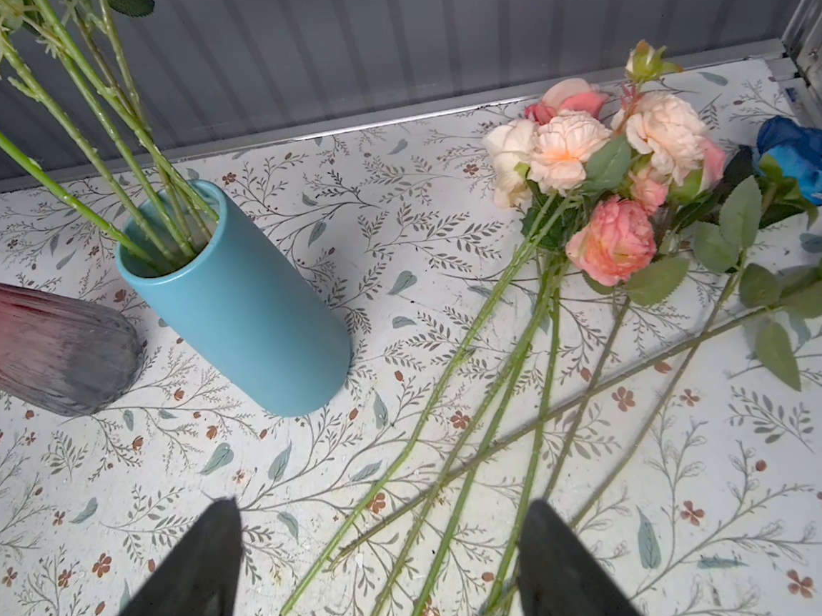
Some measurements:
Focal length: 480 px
Prompt: Suppose the blue rose located at (802, 148) gets towed away from the blue vase located at (240, 304). Which side of the blue rose located at (802, 148) is at the front, right or left? Answer in JSON.
Response: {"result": "right"}

Prompt: If a crop box centered on the pink vase located at (54, 348) were slid until it was centered on the peach rose located at (612, 247), would it slide left or right? Answer in JSON.
Response: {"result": "right"}

Prompt: Which side of the pink vase located at (54, 348), right or left from the camera's view, is nearer to the blue vase located at (240, 304) for a hand to reach in? Answer in JSON.
Response: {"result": "right"}

